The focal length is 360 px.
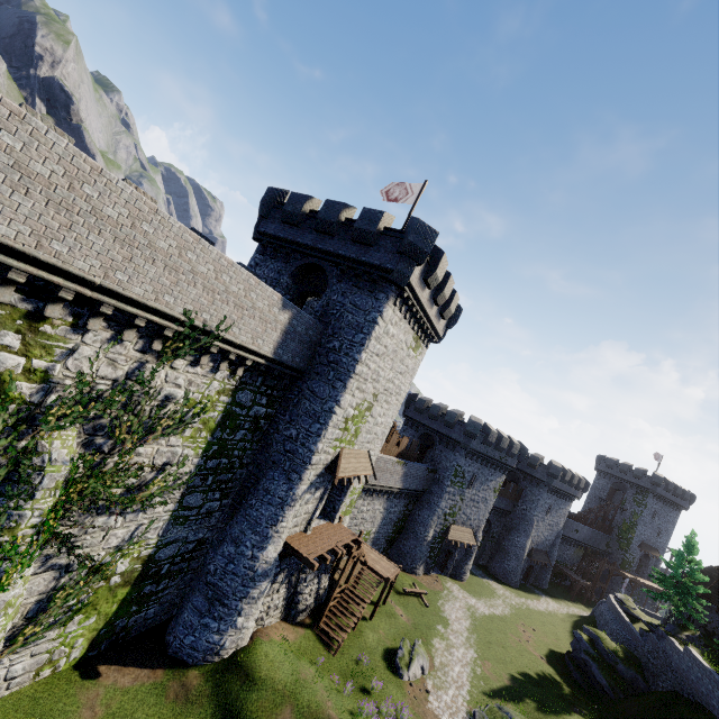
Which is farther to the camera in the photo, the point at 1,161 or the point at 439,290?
the point at 439,290

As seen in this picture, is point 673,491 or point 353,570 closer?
point 353,570

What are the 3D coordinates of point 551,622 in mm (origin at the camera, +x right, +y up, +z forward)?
(22262, -30618, 41781)

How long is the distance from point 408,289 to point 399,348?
4280 millimetres

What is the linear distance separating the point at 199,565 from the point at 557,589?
58.2 meters

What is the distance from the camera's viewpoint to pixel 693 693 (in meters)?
25.2

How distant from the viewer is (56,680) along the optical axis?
13.1m

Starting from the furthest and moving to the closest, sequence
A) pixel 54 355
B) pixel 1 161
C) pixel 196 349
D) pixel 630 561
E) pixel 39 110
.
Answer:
pixel 39 110
pixel 630 561
pixel 196 349
pixel 54 355
pixel 1 161

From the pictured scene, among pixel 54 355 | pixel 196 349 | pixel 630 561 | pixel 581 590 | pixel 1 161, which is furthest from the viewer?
pixel 630 561

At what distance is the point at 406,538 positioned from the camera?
1486 inches

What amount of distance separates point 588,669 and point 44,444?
44194 millimetres

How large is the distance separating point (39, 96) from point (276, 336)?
105m

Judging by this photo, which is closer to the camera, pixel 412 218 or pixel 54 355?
pixel 54 355

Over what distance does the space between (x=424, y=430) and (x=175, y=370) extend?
113ft

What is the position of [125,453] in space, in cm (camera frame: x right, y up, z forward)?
(-768, -307, 1178)

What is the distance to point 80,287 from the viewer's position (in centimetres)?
909

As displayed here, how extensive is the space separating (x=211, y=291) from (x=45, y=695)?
49.9 feet

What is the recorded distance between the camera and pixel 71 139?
1109 centimetres

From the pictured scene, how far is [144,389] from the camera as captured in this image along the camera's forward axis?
38.5 ft

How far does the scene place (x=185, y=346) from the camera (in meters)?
12.3

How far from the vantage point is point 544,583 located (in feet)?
172

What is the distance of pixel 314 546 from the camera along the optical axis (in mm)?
18734

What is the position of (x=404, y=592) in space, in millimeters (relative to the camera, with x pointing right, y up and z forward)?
(4062, -20811, 32094)
